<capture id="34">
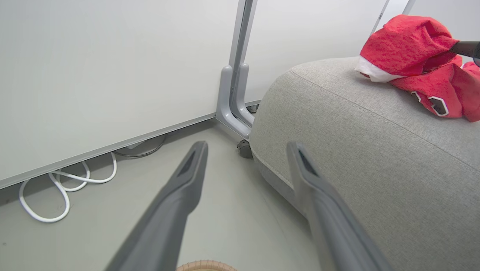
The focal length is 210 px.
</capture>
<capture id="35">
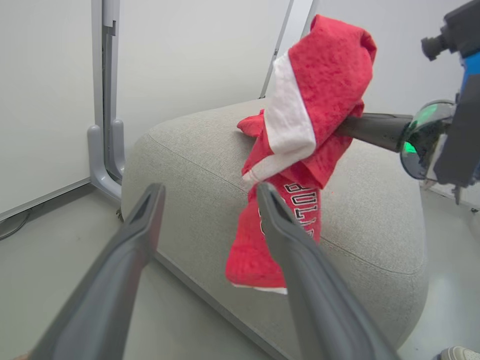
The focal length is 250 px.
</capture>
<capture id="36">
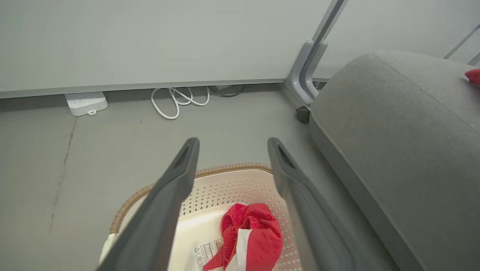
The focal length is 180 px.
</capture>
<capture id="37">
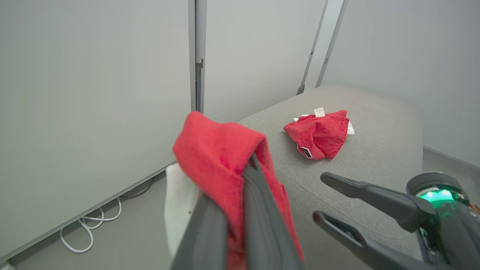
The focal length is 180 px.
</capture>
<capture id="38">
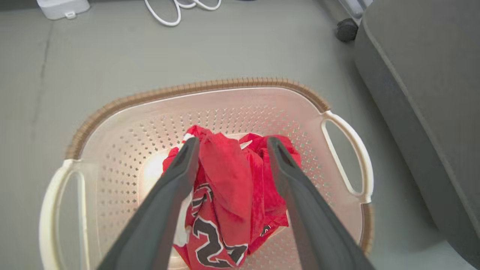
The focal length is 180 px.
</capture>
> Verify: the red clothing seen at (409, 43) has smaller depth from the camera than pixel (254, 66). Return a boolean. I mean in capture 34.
true
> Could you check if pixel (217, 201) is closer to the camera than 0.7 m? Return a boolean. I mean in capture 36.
true
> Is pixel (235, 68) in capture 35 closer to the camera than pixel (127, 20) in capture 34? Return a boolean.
false
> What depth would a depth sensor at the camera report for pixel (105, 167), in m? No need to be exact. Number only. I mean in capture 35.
0.74
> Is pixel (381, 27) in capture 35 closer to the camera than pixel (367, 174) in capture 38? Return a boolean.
false
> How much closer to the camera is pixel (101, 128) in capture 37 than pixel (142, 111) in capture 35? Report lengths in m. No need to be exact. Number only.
0.23
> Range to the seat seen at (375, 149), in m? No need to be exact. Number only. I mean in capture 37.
0.52
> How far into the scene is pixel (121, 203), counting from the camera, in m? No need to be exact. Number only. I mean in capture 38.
0.24
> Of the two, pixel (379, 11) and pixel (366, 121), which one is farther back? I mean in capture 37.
pixel (379, 11)
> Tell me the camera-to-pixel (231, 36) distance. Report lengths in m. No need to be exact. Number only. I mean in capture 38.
0.46
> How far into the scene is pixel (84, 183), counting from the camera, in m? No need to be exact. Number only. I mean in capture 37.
0.55
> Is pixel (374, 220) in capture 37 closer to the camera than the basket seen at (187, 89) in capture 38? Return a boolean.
false
